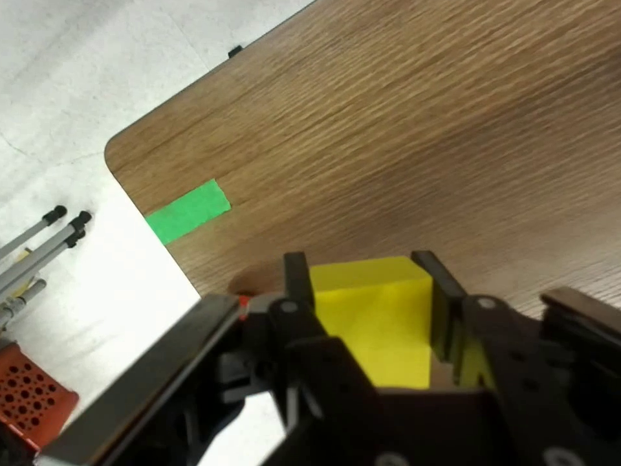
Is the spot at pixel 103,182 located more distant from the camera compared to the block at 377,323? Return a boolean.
True
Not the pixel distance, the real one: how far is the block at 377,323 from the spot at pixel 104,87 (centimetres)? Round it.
101
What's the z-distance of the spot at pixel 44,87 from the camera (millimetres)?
988
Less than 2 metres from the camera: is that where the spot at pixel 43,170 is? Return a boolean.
True
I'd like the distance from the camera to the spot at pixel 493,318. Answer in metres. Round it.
0.12
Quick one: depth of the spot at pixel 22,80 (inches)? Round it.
39
